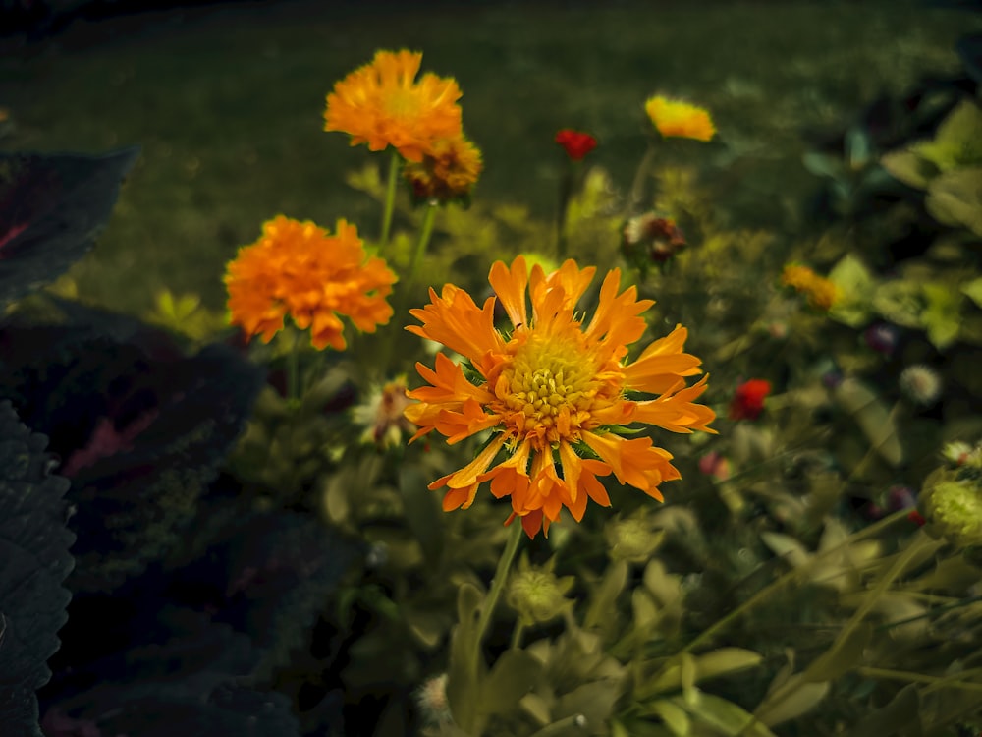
which one is more distant the flower stem @ (495, 591) or the green stem @ (791, 578)
The green stem.

Would the yellow flower center @ (551, 387) make it through a 0.04 m-wide passage? Return a boolean.
True

